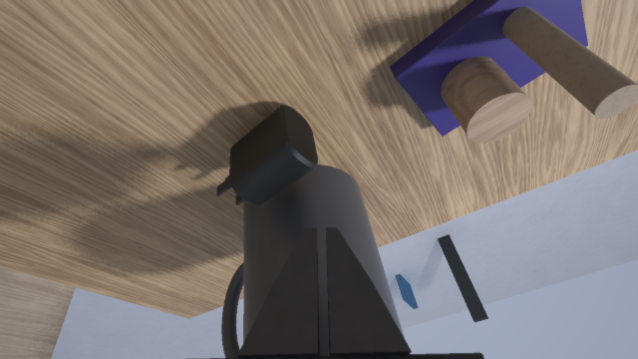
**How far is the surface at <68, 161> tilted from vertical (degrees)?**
90 deg

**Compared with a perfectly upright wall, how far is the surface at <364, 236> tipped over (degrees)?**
1 deg

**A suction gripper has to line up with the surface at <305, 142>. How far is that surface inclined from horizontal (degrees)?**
90 deg

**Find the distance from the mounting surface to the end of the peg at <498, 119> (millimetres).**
30 millimetres

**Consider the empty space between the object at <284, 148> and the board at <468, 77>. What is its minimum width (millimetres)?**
49 millimetres

